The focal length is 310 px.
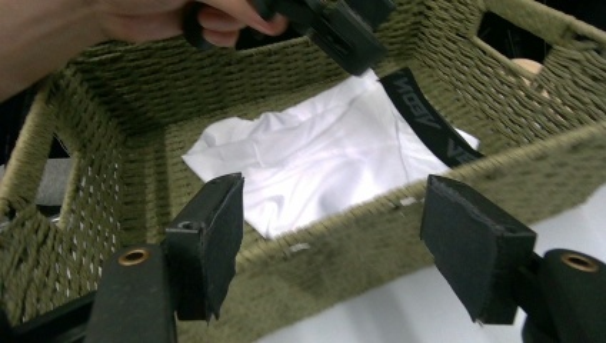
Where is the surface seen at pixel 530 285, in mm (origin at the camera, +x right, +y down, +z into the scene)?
(48, 24, 64)

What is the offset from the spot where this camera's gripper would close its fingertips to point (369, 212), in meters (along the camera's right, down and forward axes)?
(0.021, 0.012, 0.025)

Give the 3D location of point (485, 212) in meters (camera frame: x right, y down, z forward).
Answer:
(0.044, 0.010, 0.075)

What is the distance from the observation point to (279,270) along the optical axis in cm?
14.8

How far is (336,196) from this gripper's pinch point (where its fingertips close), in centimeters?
15.6

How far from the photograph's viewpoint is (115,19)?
20.1 centimetres

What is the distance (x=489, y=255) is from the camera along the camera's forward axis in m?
0.069

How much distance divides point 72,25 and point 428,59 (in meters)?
0.360

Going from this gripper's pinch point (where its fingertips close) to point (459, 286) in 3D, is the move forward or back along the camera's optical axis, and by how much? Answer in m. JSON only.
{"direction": "back", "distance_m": 0.030}

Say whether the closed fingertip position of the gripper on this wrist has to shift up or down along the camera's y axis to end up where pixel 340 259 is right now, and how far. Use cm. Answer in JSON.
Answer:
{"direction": "down", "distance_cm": 4.1}

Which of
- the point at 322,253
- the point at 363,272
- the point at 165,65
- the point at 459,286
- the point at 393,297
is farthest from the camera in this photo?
the point at 165,65

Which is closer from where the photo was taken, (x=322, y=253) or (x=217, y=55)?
(x=322, y=253)

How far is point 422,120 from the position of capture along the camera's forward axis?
1.016 ft

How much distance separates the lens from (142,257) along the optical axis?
2.55 inches

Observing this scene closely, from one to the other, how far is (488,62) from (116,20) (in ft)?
1.042

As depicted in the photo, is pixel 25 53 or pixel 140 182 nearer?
pixel 25 53

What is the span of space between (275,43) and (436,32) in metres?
0.185

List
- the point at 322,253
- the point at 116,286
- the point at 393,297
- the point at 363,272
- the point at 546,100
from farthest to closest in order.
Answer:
1. the point at 546,100
2. the point at 393,297
3. the point at 363,272
4. the point at 322,253
5. the point at 116,286

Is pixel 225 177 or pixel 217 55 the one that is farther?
pixel 217 55

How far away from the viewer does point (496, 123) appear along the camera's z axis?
0.312 meters

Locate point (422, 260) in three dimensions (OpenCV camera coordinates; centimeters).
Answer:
(8.6, 6.4, 22.1)

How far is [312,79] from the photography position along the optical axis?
37.7 centimetres

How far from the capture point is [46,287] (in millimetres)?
172

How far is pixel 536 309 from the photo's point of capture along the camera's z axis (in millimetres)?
62

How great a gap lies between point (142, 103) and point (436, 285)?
325mm

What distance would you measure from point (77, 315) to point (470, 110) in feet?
1.209

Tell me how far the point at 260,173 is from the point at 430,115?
0.180m
